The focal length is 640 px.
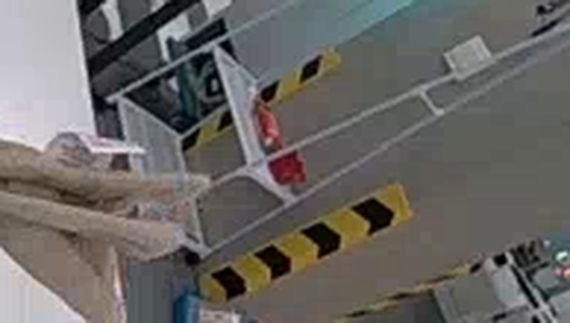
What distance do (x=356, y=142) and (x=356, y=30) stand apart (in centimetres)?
46.6

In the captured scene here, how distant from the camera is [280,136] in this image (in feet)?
7.162

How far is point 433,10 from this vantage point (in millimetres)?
2304

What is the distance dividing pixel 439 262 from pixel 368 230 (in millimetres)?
564

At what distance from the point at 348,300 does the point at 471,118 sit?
94.4 centimetres

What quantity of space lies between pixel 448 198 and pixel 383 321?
252.1 centimetres

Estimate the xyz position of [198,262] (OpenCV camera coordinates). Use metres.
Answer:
(-0.325, 0.375, 2.337)

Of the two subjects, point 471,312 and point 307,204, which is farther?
point 471,312

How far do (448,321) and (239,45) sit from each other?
4.736m

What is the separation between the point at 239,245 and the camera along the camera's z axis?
228.2cm

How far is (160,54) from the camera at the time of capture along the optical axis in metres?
2.929

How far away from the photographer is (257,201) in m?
2.317

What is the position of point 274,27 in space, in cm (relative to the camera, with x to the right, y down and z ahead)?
(-5.0, -53.3, 256.8)

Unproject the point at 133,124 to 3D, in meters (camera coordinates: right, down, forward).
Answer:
(-0.555, -0.134, 2.277)

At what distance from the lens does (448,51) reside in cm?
220.3

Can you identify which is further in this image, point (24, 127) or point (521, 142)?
point (521, 142)

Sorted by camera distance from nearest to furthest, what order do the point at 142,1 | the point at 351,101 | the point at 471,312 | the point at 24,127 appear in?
the point at 24,127
the point at 351,101
the point at 142,1
the point at 471,312

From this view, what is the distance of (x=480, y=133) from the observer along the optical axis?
2.041 meters

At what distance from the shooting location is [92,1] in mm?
2384

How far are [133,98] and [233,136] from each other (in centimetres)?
43.3

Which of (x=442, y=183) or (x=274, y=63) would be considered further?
(x=274, y=63)

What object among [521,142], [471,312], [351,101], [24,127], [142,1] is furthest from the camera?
[471,312]

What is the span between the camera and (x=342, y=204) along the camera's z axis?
2168 millimetres
